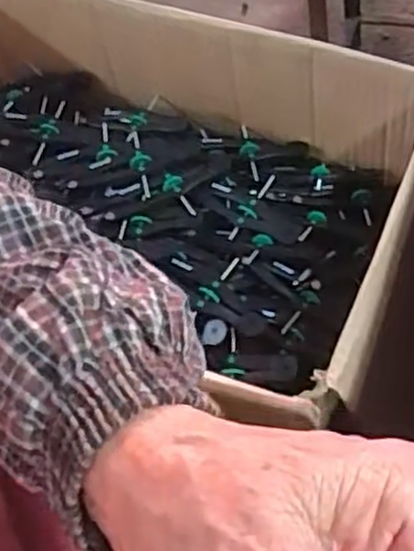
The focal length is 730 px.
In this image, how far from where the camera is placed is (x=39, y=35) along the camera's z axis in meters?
0.674

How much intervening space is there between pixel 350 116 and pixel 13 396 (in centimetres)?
42.2

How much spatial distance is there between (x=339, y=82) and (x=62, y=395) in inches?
15.86

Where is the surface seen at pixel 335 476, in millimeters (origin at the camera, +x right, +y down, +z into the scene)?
(33, 50, 186)

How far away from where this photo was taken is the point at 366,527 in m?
0.182

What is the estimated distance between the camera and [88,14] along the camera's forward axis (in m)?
0.624

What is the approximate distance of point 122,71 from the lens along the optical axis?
26.13 inches

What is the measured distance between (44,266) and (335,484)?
0.134m

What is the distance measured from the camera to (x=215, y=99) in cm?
63.9

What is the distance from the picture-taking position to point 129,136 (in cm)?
63.6

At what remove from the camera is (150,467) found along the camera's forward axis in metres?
0.198

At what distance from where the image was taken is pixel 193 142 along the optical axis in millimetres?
621

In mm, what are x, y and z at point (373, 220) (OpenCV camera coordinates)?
(132, -44, 565)

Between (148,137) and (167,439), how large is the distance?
18.11 inches

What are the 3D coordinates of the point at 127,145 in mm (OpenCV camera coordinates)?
(-66, -112, 625)

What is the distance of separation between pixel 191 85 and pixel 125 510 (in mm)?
495

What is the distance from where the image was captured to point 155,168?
60.7cm
